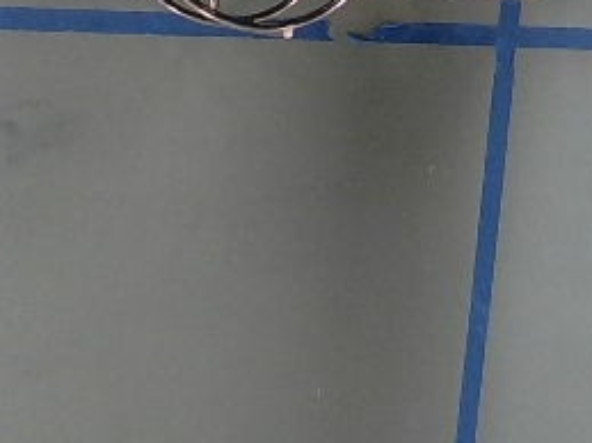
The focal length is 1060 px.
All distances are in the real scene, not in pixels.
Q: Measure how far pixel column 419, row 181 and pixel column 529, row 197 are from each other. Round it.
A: Estimated: 6 cm.
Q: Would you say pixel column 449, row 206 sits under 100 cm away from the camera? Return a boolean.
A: true
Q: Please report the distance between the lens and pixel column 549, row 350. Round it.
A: 54 cm.
